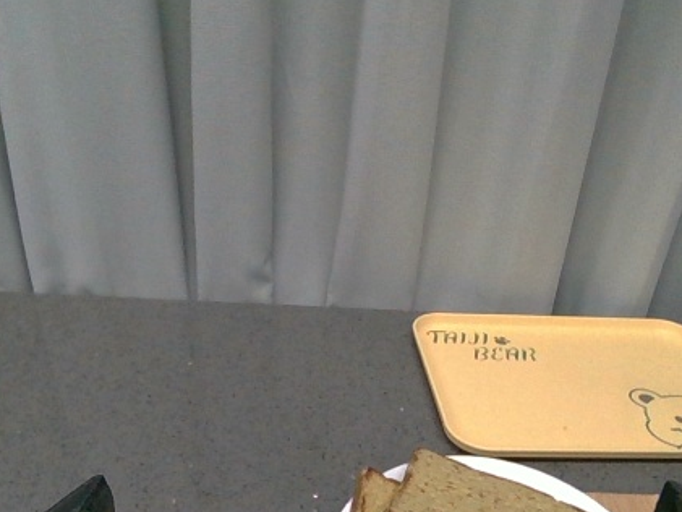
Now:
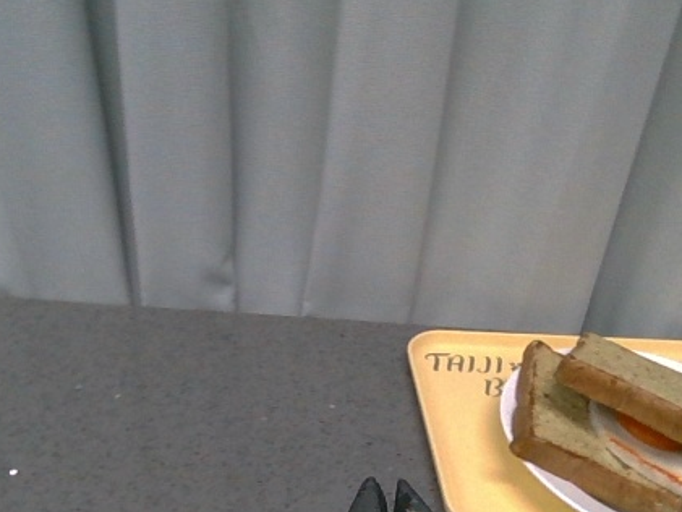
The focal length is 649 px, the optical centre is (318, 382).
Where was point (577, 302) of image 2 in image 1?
[548, 285]
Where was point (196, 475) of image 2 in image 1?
[258, 415]
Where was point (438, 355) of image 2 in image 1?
[437, 332]
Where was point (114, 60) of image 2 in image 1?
[183, 109]
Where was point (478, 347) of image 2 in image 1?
[468, 325]
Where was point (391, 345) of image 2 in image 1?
[399, 326]
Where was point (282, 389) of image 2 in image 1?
[316, 357]
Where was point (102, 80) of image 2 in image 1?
[173, 123]
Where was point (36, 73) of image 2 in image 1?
[125, 120]
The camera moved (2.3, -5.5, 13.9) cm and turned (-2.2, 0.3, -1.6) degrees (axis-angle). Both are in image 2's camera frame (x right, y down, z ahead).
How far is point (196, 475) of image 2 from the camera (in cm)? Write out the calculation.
In image 1: (258, 415)
Lens distortion: small
Without the rotation = (258, 415) rotated by (2.2, -0.3, 1.6) degrees = (254, 388)
Parallax in y = 388 - 475 = -87 px
Pixels from centre = 388 - 382 = 6 px
Depth = (focal length * move down - pixels from centre * move ahead) / parallax = (649 * (-5.5) - 6 * 13.9) / (-87) = (-3569.5 - 83.4) / (-87) = -3652.9 / (-87) = 42.0 cm
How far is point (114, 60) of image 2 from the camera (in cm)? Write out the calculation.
In image 1: (183, 109)
Lens distortion: small
Without the rotation = (183, 109) rotated by (2.2, -0.3, 1.6) degrees = (185, 75)
Parallax in x = 185 - 114 = 71 px
Pixels from centre = 185 - 318 = -133 px
Depth = (focal length * move right - pixels from centre * move ahead) / parallax = (649 * 2.3 - (-133) * 13.9) / 71 = (1492.7 - (-1848.7)) / 71 = 3341.4 / 71 = 47.1 cm
